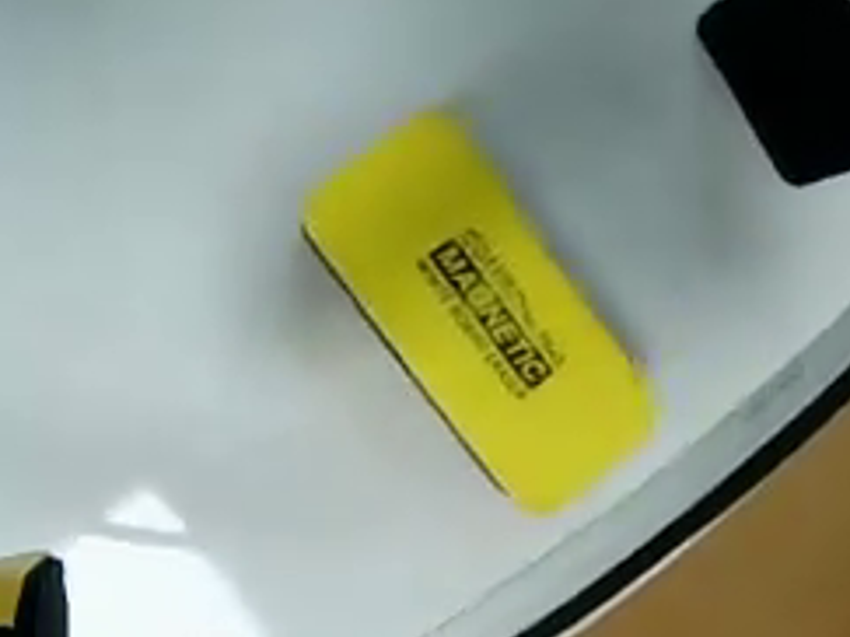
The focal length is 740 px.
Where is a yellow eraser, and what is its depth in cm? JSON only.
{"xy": [421, 236], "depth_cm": 19.3}
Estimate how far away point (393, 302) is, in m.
0.19
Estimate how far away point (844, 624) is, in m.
1.10
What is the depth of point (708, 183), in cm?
24.1
